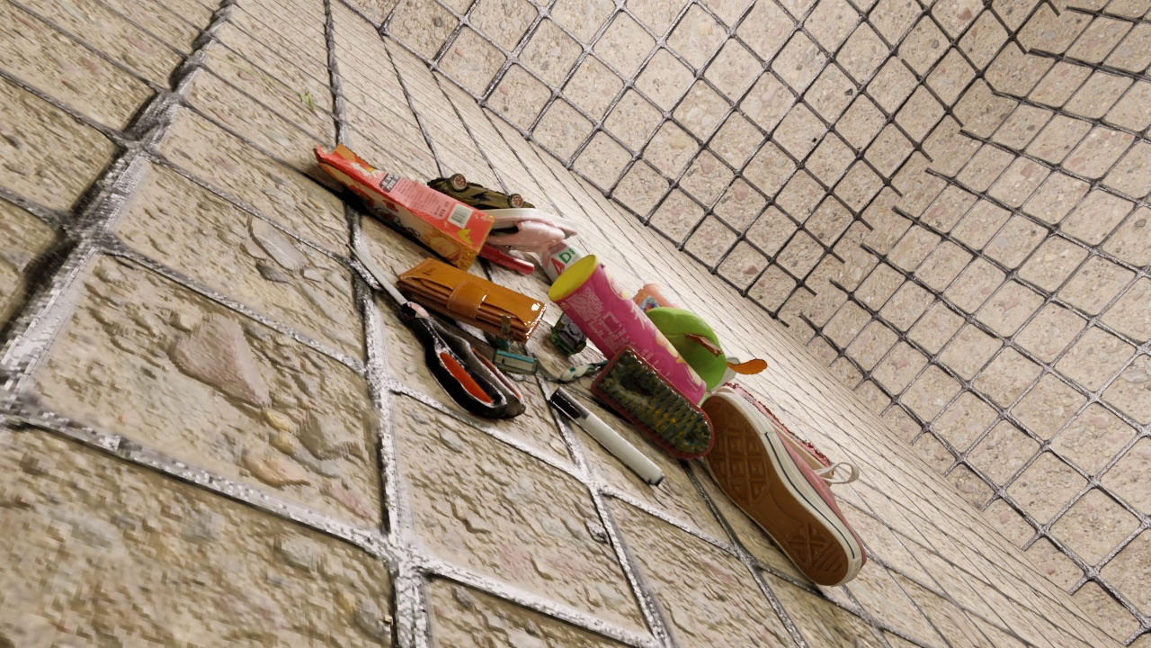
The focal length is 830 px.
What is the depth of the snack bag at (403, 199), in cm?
93.2
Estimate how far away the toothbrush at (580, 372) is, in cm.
93.0
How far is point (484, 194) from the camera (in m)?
1.140
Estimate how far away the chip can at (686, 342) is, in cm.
138.0
